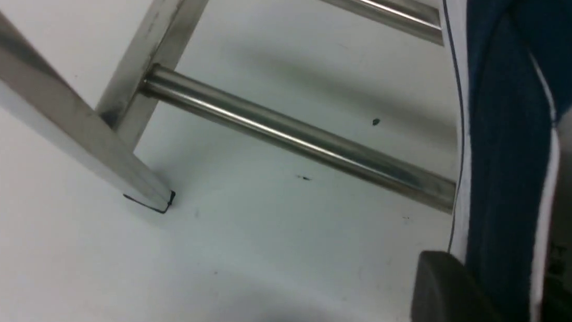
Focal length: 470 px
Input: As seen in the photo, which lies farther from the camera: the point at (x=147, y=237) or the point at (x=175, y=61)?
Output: the point at (x=147, y=237)
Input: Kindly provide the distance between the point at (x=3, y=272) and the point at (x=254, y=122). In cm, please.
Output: 14.1 cm
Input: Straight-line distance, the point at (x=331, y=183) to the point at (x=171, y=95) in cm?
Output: 9.9 cm
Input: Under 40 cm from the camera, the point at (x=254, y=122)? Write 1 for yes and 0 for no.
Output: 1
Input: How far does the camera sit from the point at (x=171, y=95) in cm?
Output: 16.5 cm
